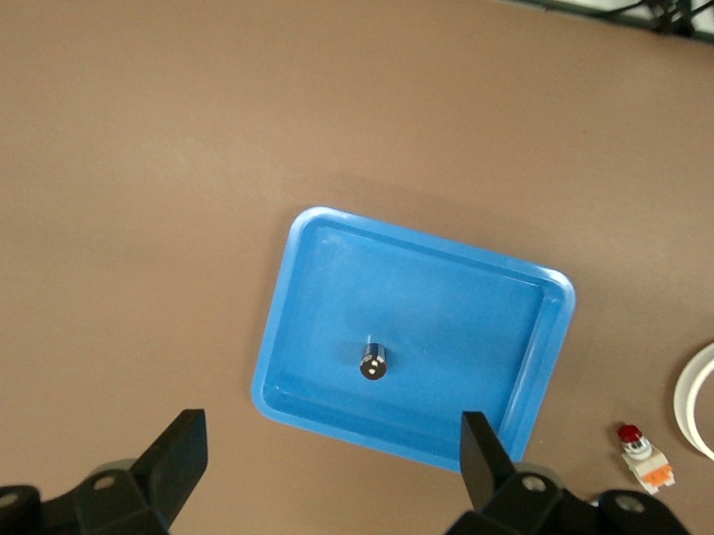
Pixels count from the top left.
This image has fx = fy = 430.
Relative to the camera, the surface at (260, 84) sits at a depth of 50 centimetres.
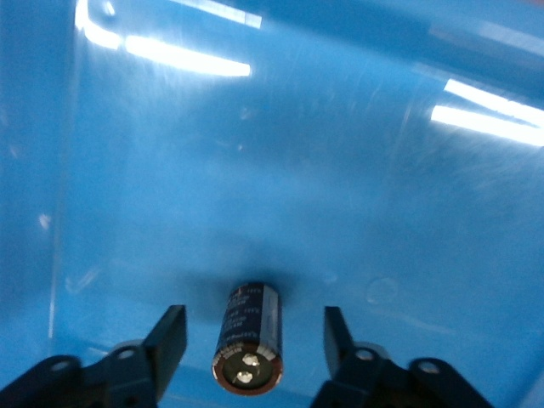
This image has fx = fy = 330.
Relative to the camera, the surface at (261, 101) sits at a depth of 14 centimetres.
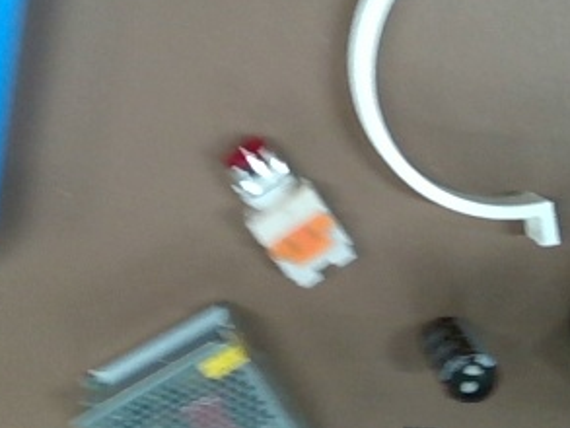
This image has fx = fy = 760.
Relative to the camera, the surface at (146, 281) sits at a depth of 42 centimetres.
